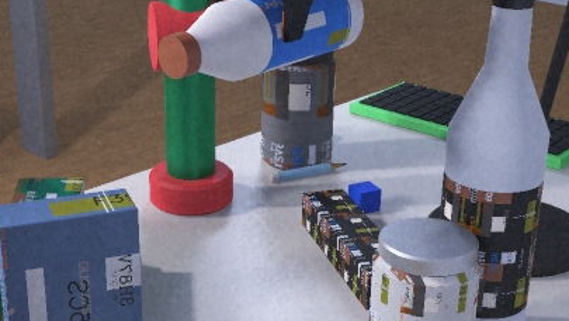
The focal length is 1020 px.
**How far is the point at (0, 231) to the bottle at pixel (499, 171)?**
From the point at (0, 231) to the bottle at pixel (499, 171) it is 36.9 cm.

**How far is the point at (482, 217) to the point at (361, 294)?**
From the point at (482, 217) to the point at (361, 294) it is 16.6 cm.

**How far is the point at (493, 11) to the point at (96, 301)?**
From the point at (493, 11) to the point at (96, 301) it is 36.0 cm.

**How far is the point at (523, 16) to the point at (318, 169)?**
From the point at (523, 16) to the point at (318, 169) it is 46.5 cm.

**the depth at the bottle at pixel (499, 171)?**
The scene depth at the bottle at pixel (499, 171) is 78.4 cm.

